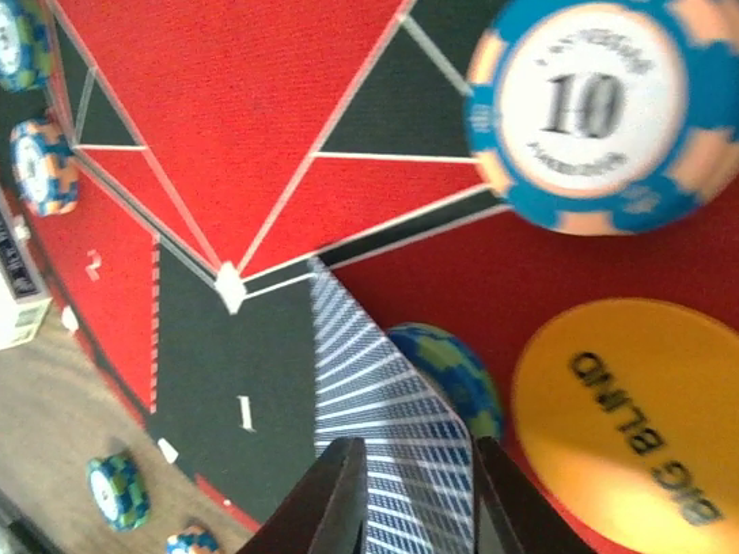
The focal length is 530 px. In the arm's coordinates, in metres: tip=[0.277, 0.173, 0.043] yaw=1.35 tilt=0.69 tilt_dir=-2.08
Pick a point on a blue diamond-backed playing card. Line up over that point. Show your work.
Blue diamond-backed playing card: at (374, 398)
Where the gripper would land: (439, 447)
Offset right in the picture ~ -0.025 m
Offset up in the picture ~ -0.002 m
Picture right, in the arm's axes = (cos(yaw), sin(yaw)) = (cos(1.35), sin(1.35)) = (0.219, 0.976)
Picture up, in the arm's axes = (-sin(yaw), cos(yaw)) = (-0.976, 0.219)
Move = offset right * picture right + offset up * picture up = -0.025 * (0.219, 0.976) + (-0.002) * (-0.976, 0.219) = (-0.004, -0.025) m
New position = tip + move = (0.277, 0.173) + (-0.004, -0.025) = (0.273, 0.148) m
Length of the move = sqrt((-0.004)**2 + (-0.025)**2) = 0.025 m
Lined up before the move (within 0.02 m)? 0.025 >= 0.02, so no
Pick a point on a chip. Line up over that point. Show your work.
Chip: at (603, 103)
Where the gripper would land: (439, 447)
Offset right in the picture ~ 0.023 m
Offset up in the picture ~ 0.063 m
Picture right, in the arm's axes = (cos(yaw), sin(yaw)) = (cos(1.35), sin(1.35)) = (0.219, 0.976)
Picture up, in the arm's axes = (-sin(yaw), cos(yaw)) = (-0.976, 0.219)
Move = offset right * picture right + offset up * picture up = 0.023 * (0.219, 0.976) + 0.063 * (-0.976, 0.219) = (-0.056, 0.036) m
New position = tip + move = (0.277, 0.173) + (-0.056, 0.036) = (0.221, 0.209) m
Length of the move = sqrt((-0.056)**2 + 0.036**2) = 0.067 m
Lined up before the move (within 0.02 m)? 0.067 >= 0.02, so no
